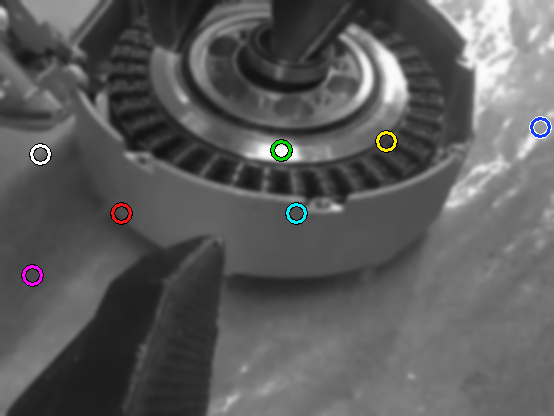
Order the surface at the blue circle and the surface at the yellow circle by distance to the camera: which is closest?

Going with the surface at the yellow circle.

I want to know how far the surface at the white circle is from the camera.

17.2cm from the camera.

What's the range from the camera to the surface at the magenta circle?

Around 14.9cm.

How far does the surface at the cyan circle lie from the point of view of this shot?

I'd say 13.1cm.

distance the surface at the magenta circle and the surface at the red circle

I'd say 2.3cm.

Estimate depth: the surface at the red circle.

That's 14.8cm.

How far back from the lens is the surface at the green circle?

Around 14.3cm.

